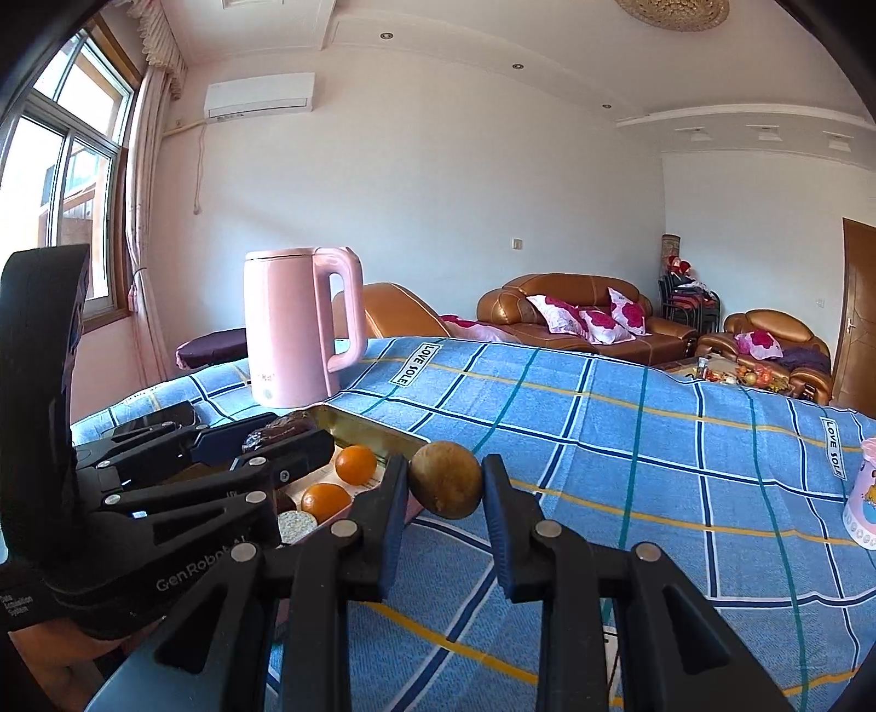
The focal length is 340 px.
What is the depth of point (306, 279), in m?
0.40
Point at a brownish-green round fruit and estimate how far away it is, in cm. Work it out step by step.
Location: (445, 480)
Endpoints: (445, 441), (445, 517)
Size in the image = 517 - 441 = 76 px
Actual size: about 2.6 cm
Distance = focal length * actual size / size in the image = 340 * 2.6 / 76 = 11.6 cm
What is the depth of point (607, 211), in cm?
298.0
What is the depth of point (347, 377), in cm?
51.4
